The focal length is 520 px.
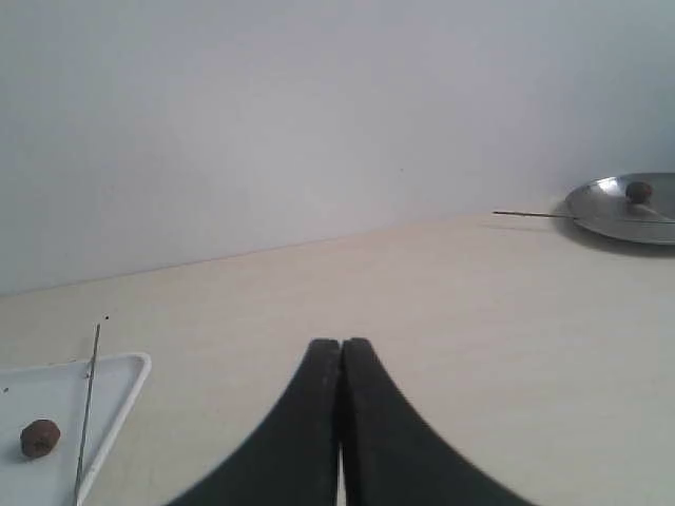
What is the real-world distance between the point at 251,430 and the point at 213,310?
0.653 feet

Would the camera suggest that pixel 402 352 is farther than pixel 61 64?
No

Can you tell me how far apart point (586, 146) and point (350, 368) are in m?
0.678

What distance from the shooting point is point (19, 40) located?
1.870 feet

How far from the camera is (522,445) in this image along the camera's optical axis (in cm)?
35.2

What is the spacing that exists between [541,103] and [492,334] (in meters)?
0.332

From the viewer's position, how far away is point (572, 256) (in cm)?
56.5

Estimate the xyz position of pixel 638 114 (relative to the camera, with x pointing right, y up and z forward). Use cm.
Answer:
(38.4, 14.9, 66.6)

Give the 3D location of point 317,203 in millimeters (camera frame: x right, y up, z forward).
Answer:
(-24, 37, 685)

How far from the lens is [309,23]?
584mm

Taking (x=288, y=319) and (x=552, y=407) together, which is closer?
(x=552, y=407)

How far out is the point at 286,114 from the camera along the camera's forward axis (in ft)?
2.061

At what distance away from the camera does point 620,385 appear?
38.7 centimetres

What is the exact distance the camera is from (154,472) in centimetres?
38.0

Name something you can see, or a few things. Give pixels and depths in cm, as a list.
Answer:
- shiny metal dish [622,211]: 64.5 cm

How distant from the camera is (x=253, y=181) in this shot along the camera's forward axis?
66.4 centimetres

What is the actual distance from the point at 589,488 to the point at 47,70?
2.101 ft

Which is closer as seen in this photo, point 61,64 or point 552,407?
point 552,407
